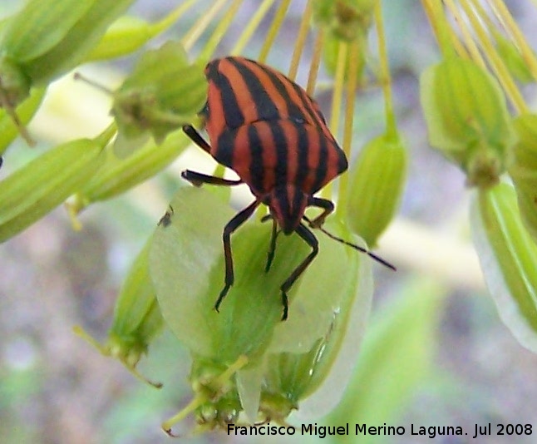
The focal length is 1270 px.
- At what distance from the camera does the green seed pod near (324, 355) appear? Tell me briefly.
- I'd estimate 60 millimeters.
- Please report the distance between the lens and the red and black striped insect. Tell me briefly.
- The red and black striped insect sits about 57 millimeters away.
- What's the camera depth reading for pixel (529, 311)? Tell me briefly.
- 61 millimeters from the camera.
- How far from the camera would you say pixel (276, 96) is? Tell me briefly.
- 58 millimeters.
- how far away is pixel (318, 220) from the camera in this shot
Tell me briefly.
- It's 61 millimeters away.
